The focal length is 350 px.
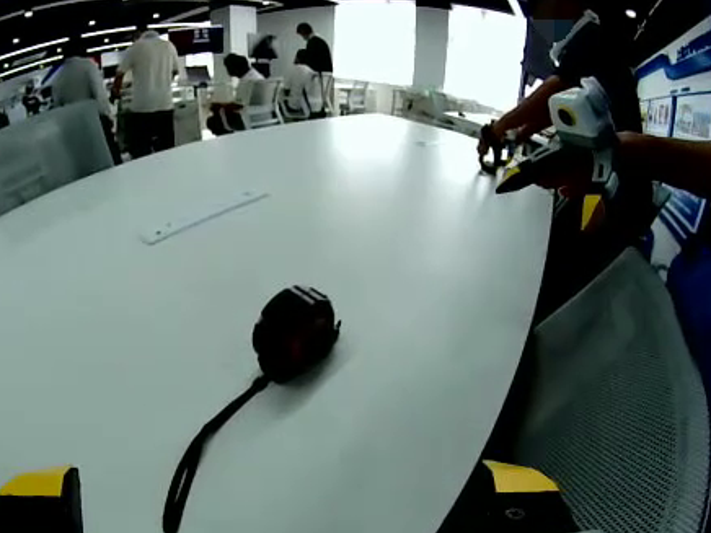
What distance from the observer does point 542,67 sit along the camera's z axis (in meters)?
1.640

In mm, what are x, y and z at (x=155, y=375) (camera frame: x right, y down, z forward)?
(-206, 112, 303)

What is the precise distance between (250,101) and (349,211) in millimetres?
2924

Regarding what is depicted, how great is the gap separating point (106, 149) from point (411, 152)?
1083 mm

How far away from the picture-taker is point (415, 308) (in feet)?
1.492

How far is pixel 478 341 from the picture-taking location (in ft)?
1.363

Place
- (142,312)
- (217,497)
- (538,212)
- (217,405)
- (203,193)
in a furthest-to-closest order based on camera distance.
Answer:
(538,212) → (203,193) → (142,312) → (217,405) → (217,497)

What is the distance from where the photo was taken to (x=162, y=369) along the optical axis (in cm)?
31.2

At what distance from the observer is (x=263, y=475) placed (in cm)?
24.1

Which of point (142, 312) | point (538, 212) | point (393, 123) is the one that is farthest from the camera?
point (393, 123)

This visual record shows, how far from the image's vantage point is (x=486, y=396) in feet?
1.122

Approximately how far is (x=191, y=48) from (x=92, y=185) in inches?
130.06

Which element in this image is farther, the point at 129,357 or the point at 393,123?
the point at 393,123

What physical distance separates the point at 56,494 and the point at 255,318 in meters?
0.349

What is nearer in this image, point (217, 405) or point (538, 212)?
point (217, 405)

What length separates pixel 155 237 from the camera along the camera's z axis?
1.760 feet

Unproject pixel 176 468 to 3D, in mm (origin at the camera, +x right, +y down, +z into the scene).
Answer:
(-145, 170, 226)

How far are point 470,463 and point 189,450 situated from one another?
256mm

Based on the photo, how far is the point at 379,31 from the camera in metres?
4.971

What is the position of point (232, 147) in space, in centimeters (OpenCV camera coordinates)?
(-39.5, -40.8, 106.0)

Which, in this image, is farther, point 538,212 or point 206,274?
point 538,212

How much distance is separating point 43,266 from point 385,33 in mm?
6122

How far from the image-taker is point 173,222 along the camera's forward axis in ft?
1.922
